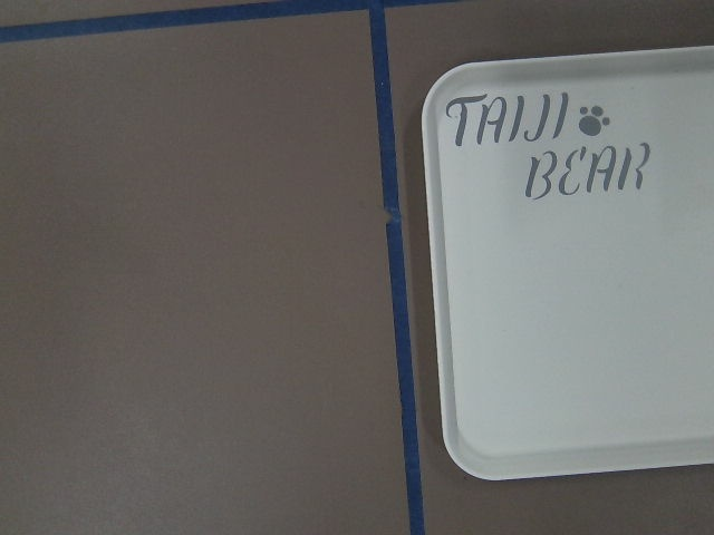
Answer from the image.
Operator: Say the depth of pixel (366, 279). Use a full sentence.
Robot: The distance between the camera and pixel (366, 279) comes out to 34.0 centimeters.
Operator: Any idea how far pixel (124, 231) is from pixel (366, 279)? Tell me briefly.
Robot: The distance of pixel (124, 231) from pixel (366, 279) is about 16.1 centimeters.
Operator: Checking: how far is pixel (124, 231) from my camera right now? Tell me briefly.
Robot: The scene depth at pixel (124, 231) is 33.9 centimeters.
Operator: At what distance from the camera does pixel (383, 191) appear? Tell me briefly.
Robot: Pixel (383, 191) appears at a camera distance of 33.5 centimeters.
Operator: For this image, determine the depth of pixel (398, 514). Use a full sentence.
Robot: In this image, the depth of pixel (398, 514) is roughly 35.1 centimeters.
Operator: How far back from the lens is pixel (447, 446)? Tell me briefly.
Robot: Looking through the camera, pixel (447, 446) is about 33.8 centimeters away.
